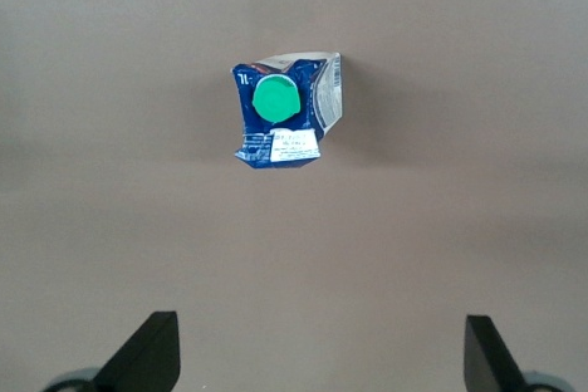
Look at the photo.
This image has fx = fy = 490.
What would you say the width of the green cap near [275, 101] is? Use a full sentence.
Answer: The estimated width of the green cap near [275, 101] is 3.4 cm.
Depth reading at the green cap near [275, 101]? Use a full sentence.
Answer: Judging by eye, the green cap near [275, 101] is 34.3 cm from the camera.
